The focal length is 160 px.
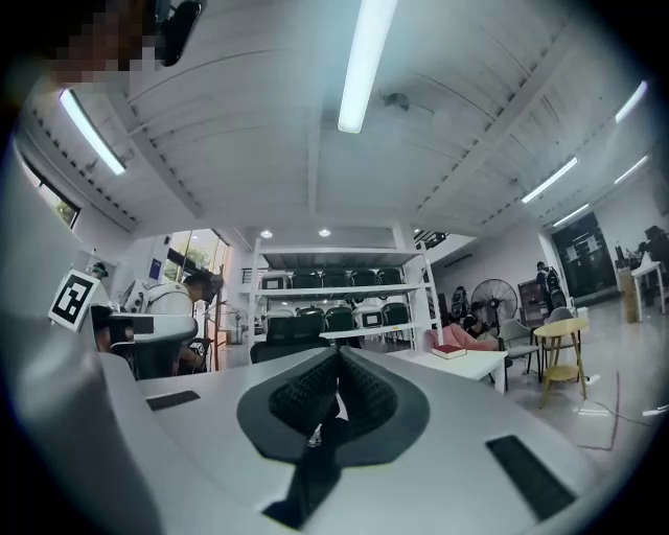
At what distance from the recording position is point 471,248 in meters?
4.844

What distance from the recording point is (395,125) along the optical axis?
4.630ft

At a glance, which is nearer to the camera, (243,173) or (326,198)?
(243,173)

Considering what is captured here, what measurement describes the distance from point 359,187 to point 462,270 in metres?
5.633

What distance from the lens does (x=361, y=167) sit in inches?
79.83

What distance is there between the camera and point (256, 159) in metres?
1.714

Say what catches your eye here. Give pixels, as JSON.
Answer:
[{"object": "white table", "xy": [477, 362]}]

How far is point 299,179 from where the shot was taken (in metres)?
2.143

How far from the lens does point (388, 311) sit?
6.055 feet

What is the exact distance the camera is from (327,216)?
8.921 ft

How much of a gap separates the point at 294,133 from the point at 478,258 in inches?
260.12

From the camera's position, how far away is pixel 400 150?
1.738 meters

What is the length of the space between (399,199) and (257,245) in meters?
2.503

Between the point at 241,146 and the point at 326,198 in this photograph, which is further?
the point at 326,198

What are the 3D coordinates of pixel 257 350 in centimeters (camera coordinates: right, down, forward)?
(-47.8, 50.0, 86.4)

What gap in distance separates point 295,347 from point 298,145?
7.004ft

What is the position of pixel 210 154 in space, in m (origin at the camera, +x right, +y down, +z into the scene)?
(-1.615, -1.499, 1.471)

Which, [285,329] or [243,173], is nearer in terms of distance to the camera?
[285,329]
